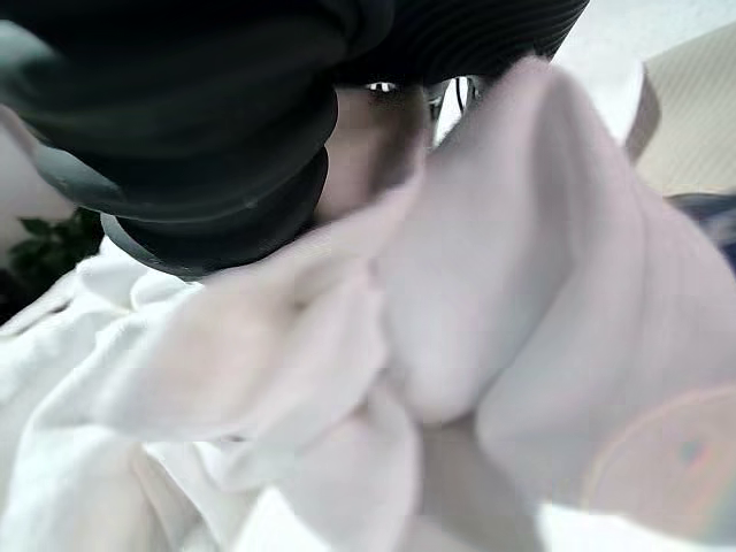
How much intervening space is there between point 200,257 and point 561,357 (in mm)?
78

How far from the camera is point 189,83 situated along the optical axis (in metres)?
0.06

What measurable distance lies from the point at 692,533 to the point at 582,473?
0.03 metres

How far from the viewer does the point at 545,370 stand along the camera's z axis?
0.08 metres

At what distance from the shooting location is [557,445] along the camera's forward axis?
0.08m

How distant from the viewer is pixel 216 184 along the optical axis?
2.59 inches

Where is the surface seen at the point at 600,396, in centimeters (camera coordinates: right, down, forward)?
(5.1, 2.1, 7.5)

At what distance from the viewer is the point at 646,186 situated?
6.1cm

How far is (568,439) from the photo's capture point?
0.07m

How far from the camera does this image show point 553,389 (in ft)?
0.26

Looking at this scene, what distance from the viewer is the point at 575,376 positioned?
0.253 ft

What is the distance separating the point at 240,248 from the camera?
0.06 metres

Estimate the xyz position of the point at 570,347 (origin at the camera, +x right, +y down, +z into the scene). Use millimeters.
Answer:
(47, 12, 78)

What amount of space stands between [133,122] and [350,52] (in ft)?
0.13

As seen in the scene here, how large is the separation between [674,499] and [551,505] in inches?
0.90

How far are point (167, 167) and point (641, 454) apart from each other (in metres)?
0.11

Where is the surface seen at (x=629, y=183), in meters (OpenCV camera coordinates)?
(0.049, -0.019, 0.063)
